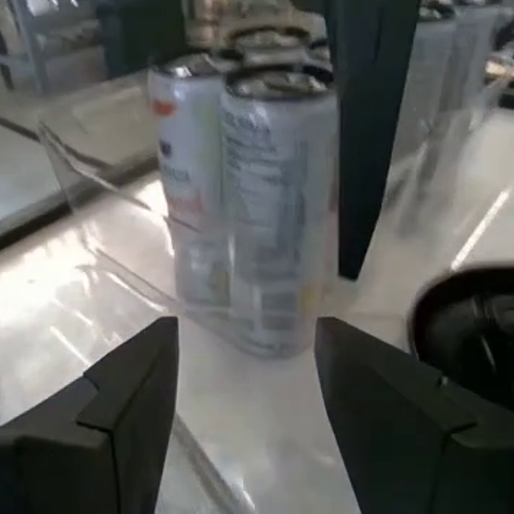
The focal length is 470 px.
Forward distance along the gripper's pointing direction, fingertips to the soda can at (271, 43) in centimeters?
19.2
Need to align with the soda can at (271, 43): what's my horizontal and vertical correction in centimeters?
right: 2.3 and up: 8.0
